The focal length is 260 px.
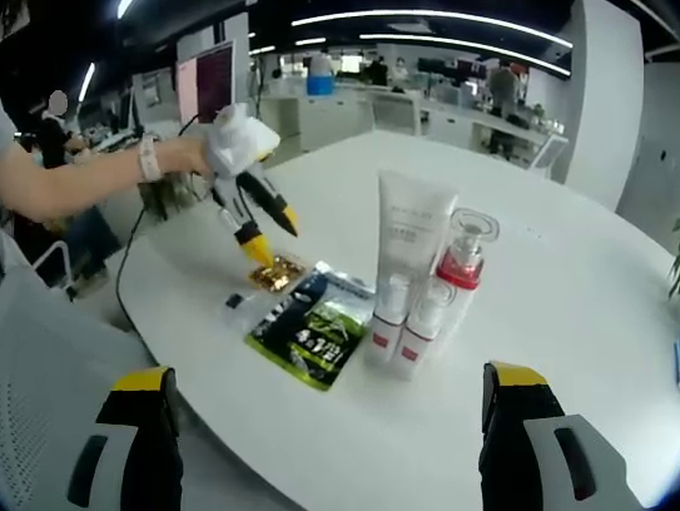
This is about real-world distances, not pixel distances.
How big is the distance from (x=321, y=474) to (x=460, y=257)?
0.21 metres

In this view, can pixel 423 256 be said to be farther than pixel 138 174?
No

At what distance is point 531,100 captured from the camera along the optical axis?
299.4cm

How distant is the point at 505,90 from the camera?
8.711ft

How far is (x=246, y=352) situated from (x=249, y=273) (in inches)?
5.27

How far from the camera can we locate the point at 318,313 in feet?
1.03

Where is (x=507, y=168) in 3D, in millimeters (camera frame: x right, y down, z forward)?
(644, -330, 832)

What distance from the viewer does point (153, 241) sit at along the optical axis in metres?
0.44

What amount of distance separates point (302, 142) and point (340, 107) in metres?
0.70

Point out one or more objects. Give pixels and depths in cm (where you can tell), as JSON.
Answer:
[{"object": "clear pump bottle", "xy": [461, 263]}, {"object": "crinkled gold sachet", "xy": [273, 274], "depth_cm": 36.9}, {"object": "tall white tube", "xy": [410, 234], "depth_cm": 19.9}, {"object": "round white table", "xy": [571, 317]}, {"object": "white chair", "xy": [45, 391]}]

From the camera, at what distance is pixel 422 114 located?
208.0 centimetres

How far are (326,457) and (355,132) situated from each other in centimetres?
259.3

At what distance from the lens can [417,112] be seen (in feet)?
5.43

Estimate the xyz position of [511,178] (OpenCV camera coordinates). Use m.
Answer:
(0.588, -0.261, 0.745)

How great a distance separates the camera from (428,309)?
187mm

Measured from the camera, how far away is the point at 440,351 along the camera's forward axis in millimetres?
242

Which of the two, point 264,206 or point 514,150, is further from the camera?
point 514,150

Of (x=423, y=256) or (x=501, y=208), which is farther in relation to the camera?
(x=501, y=208)
